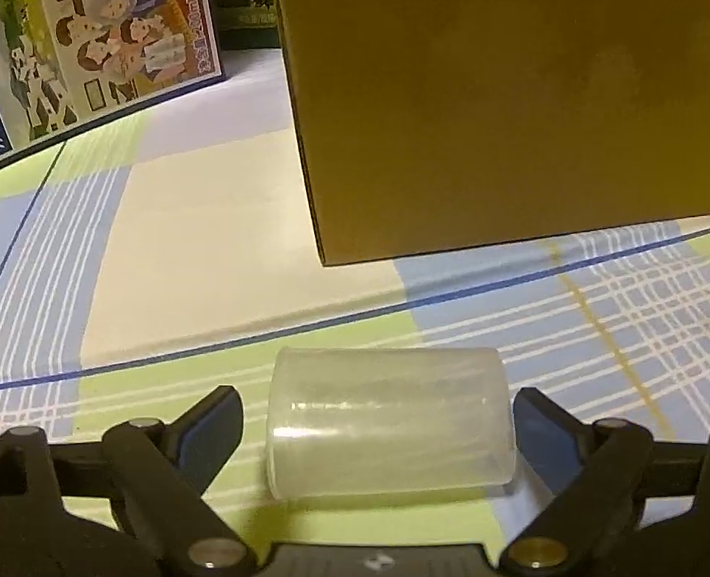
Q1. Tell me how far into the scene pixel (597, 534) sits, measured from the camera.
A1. approximately 6.3 centimetres

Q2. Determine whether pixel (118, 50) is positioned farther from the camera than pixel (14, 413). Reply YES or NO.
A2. YES

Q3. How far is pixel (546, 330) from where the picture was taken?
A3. approximately 20.7 centimetres

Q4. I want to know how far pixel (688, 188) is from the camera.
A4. approximately 22.7 centimetres

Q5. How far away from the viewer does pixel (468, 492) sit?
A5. approximately 16.2 centimetres

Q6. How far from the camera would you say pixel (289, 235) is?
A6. approximately 26.4 centimetres

